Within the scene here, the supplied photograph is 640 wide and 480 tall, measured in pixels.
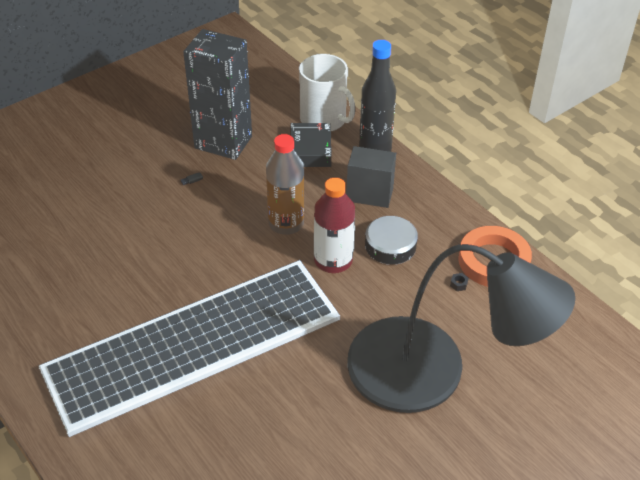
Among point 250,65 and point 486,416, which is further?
point 250,65

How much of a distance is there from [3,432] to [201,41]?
126.0 centimetres

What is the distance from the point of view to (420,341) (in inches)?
56.55

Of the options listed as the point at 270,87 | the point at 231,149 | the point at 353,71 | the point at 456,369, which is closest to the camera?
the point at 456,369

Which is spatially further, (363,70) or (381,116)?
(363,70)

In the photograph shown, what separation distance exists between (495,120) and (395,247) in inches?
70.54

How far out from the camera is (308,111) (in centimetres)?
176.9

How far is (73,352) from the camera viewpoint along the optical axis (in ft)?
4.670

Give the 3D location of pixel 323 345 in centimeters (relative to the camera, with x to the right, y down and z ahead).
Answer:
(0.5, 16.0, 145.3)

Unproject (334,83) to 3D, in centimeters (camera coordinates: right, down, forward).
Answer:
(2.6, -28.0, 171.6)

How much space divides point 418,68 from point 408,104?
0.686 feet

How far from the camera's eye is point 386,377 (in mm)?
1391

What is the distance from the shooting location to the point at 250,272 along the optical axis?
61.11 inches

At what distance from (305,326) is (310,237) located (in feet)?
0.656

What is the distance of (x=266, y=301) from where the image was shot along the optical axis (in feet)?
4.885

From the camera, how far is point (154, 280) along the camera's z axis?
153.9 cm

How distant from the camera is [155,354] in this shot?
4.652ft
